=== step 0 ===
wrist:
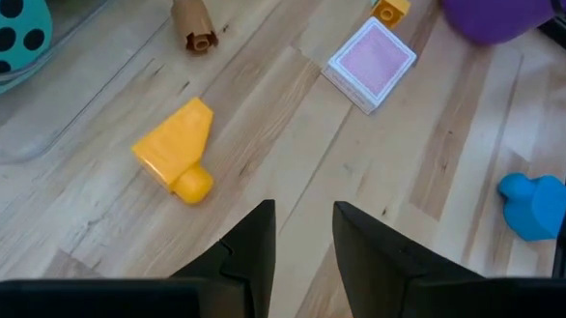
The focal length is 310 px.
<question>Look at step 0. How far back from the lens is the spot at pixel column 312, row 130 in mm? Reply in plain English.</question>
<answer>Roughly 297 millimetres.</answer>
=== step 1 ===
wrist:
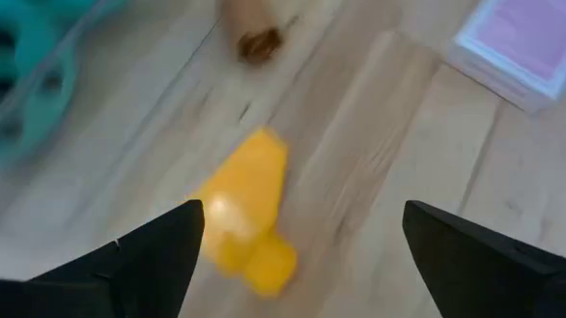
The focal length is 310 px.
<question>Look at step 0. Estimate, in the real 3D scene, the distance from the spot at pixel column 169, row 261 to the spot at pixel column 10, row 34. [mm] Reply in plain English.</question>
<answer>Roughly 186 millimetres in a straight line.</answer>
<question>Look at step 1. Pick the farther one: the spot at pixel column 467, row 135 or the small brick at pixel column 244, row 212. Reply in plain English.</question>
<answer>Farther: the spot at pixel column 467, row 135</answer>
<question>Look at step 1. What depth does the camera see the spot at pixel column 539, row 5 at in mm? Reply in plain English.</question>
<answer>The depth is 203 millimetres.</answer>
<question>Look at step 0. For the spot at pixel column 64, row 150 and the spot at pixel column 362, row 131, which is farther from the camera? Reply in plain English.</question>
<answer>I think the spot at pixel column 362, row 131.</answer>
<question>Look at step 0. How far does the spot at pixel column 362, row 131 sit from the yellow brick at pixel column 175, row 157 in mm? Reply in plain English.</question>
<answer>Approximately 183 millimetres.</answer>
